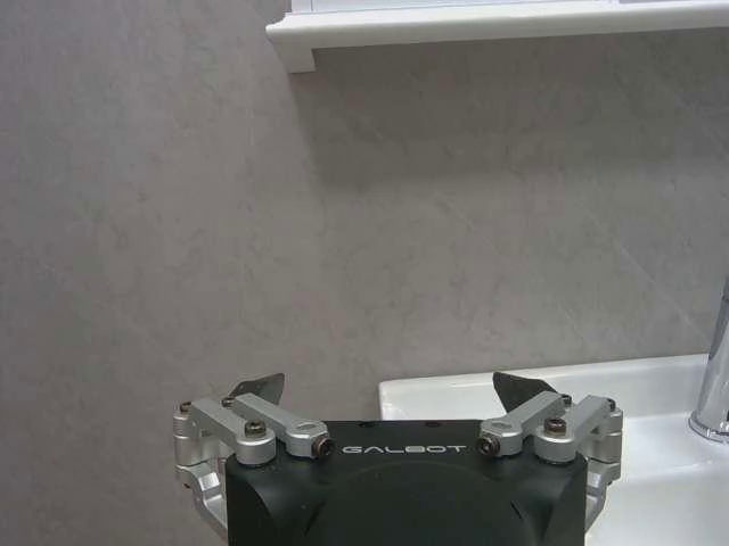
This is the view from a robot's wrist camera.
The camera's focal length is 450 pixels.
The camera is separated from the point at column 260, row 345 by 21.6 inches.
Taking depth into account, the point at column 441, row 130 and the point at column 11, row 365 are 22.9 inches apart.
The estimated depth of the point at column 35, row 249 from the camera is 20.0 inches.
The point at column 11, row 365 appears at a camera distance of 21.3 inches.
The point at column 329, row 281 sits 21.0 inches from the camera.
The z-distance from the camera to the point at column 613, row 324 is 22.2 inches.
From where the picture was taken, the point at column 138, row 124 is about 19.0 inches away.
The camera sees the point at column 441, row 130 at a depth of 19.5 inches.
